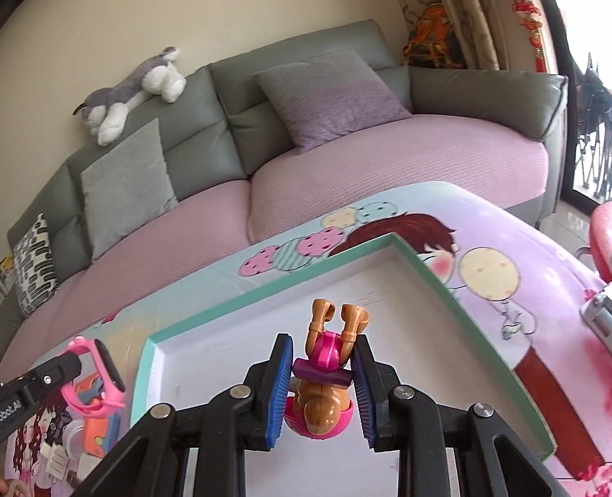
### Could you check which is nearer to the camera, point [463, 416] or point [415, 363]?
a. point [463, 416]
b. point [415, 363]
a.

### Could you check which is nearer to the camera, point [123, 357] or point [211, 68]?
a. point [211, 68]
b. point [123, 357]
b.

### Could you check which is nearer to the camera, point [329, 493] or point [381, 434]?
a. point [381, 434]
b. point [329, 493]
a.

### Can you measure point [431, 164] to point [123, 357]?
a. 352 mm
b. 617 mm
c. 201 mm
d. 114 mm
b.

